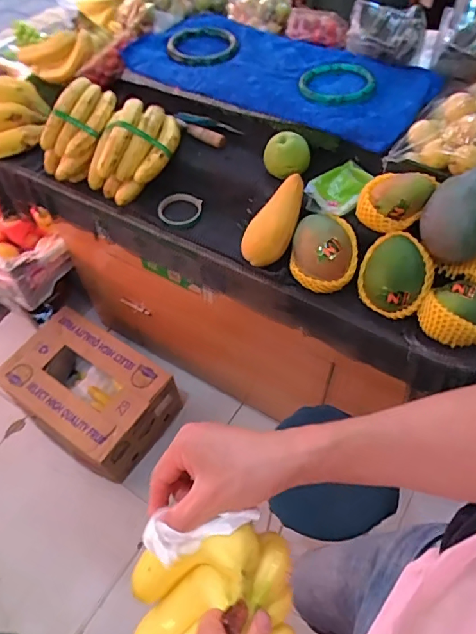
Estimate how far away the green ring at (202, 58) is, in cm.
104.5
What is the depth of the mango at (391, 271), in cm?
76.6
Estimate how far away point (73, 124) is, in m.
0.922
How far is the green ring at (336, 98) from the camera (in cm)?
92.6
